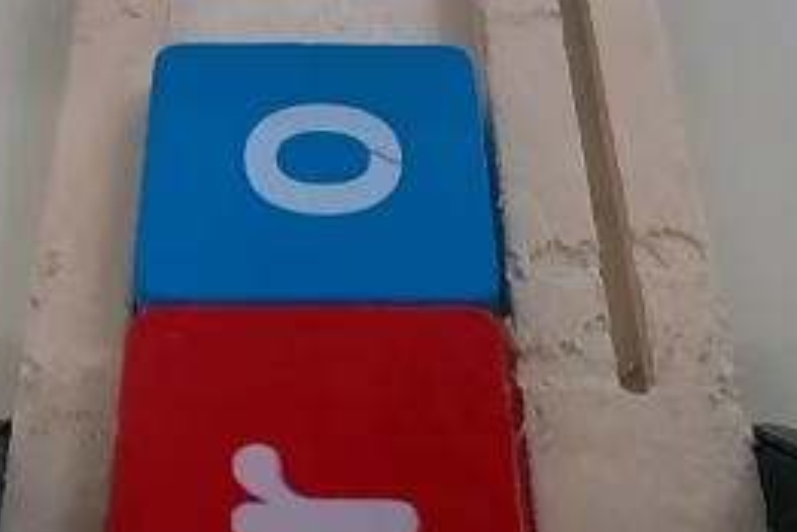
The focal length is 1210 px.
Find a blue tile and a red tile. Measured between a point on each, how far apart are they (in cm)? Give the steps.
Blue tile: at (317, 171), depth ~ 10.4 cm
Red tile: at (317, 521), depth ~ 8.6 cm
Difference across the image ~ 2.8 cm
Depth difference = 10.4 - 8.6 = 1.8 cm
Distance = sqrt(difference across the image**2 + depth difference**2) = sqrt(2.8**2 + 1.8**2) = 3.3 cm
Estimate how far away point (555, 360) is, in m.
0.101
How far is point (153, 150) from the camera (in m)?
0.106
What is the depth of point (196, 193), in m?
0.103
